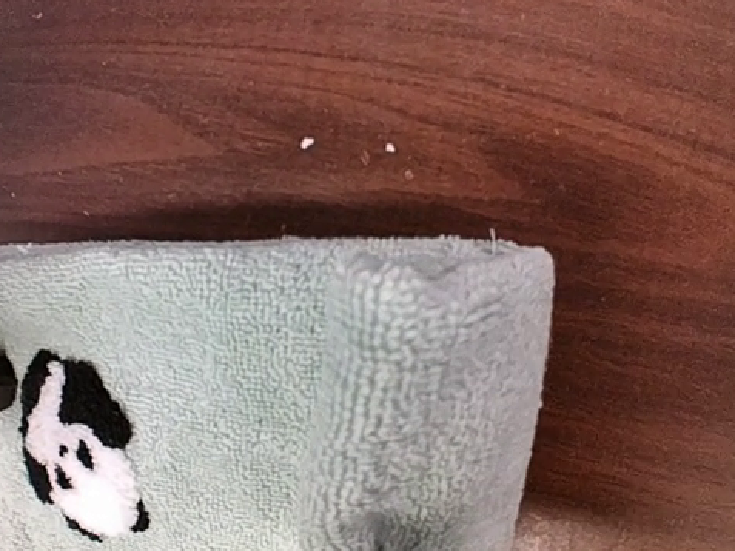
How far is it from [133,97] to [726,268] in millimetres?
169

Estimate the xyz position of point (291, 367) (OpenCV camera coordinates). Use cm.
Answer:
(-1.6, 2.0, 11.1)

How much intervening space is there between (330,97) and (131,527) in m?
0.132

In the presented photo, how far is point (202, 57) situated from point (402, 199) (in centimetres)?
7.2

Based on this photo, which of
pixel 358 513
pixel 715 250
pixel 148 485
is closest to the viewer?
pixel 358 513

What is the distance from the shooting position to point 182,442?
0.122m

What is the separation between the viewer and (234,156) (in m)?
0.135

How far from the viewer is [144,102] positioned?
5.60 inches

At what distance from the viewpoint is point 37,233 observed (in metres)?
0.156

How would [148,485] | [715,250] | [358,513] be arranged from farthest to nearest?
[148,485], [715,250], [358,513]

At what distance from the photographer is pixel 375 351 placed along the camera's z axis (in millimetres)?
82

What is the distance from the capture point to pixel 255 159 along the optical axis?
0.437 feet

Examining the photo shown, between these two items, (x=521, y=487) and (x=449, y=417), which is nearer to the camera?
(x=449, y=417)

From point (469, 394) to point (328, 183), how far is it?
2.54 inches

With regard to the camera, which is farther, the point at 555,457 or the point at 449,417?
the point at 555,457

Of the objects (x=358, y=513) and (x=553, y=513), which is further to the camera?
(x=553, y=513)

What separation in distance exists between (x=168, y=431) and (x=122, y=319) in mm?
32

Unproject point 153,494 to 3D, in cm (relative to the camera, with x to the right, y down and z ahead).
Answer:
(-5.8, 6.0, 12.5)

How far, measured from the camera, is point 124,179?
0.145m

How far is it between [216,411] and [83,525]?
0.070 m

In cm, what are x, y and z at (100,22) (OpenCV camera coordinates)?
(-8.8, -8.8, 14.7)

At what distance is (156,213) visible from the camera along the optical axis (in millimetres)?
142

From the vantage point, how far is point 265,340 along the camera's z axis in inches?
4.40
